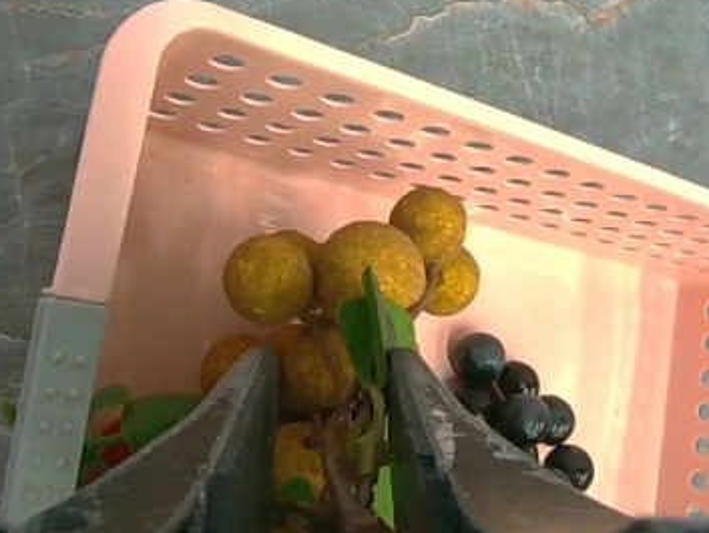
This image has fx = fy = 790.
| the spot at pixel (x=705, y=369) / the spot at pixel (x=458, y=67) distance (inches) | 6.7 |
| the spot at pixel (x=360, y=515) distance from viewpoint (inches) | 6.1 |
| camera-nearest of the spot at pixel (x=388, y=5) and the spot at pixel (x=705, y=369) | spot at pixel (x=388, y=5) |
